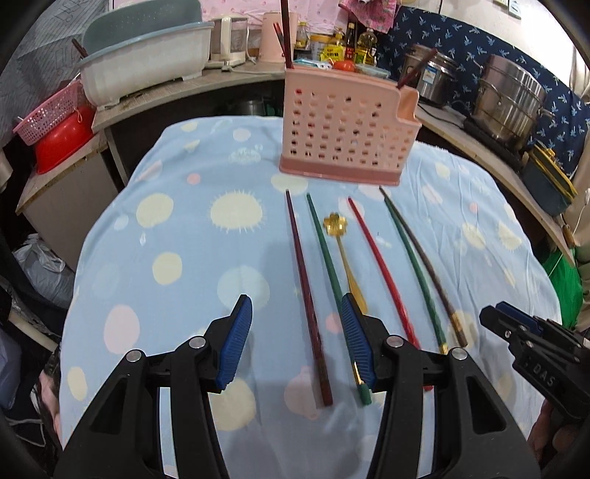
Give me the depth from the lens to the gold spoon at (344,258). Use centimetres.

22.8

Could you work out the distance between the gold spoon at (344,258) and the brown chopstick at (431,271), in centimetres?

10.5

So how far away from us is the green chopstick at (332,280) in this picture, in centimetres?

20.9

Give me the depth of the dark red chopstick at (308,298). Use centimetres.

19.6

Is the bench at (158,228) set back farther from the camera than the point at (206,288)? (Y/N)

Y.

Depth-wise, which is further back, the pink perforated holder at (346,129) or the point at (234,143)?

point at (234,143)

